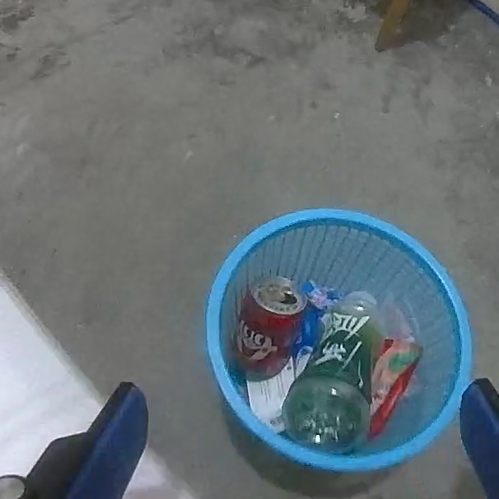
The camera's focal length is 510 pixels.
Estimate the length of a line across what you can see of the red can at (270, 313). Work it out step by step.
True size: about 11.3 cm
Opposite edges: (257, 378), (279, 276)
Size in the image = sqrt((279 - 257)^2 + (378 - 276)^2) = 104 px
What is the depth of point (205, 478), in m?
0.56
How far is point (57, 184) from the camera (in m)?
0.68
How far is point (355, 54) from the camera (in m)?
0.95
